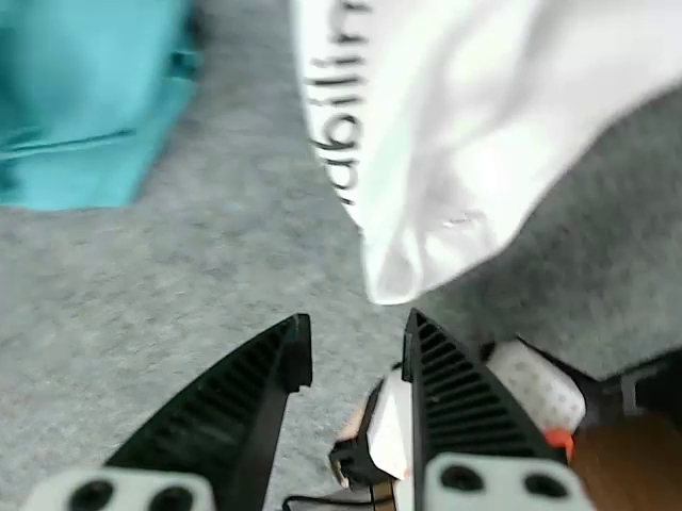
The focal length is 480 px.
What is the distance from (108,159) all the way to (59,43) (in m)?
0.042

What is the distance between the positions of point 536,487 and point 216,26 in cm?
17.2

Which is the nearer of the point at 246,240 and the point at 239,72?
the point at 239,72

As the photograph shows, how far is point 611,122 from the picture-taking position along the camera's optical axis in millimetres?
197

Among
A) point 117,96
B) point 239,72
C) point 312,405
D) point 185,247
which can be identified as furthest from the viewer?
point 312,405

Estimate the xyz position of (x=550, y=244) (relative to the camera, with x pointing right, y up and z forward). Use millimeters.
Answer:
(100, 3, 218)

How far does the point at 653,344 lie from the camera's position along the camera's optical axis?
0.803 ft

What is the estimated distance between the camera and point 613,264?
0.224m

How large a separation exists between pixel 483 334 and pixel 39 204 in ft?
0.655

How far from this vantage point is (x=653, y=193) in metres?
0.211

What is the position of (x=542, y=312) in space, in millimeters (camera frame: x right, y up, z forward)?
(103, -30, 233)

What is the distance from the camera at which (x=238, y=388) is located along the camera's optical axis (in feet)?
0.332

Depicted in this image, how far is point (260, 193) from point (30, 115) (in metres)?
0.085

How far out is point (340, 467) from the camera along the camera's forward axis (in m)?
0.261

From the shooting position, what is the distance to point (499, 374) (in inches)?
9.07

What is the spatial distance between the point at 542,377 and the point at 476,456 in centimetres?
17.1

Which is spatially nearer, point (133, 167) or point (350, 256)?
point (133, 167)

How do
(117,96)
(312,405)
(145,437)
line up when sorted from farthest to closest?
(312,405) → (117,96) → (145,437)

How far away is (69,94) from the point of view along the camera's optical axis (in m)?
0.152

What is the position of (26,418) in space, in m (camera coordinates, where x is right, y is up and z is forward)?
(-0.156, -0.087, 0.250)

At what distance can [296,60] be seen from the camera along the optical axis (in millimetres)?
183

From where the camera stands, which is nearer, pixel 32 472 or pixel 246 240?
pixel 246 240

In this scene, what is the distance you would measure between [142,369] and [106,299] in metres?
0.042
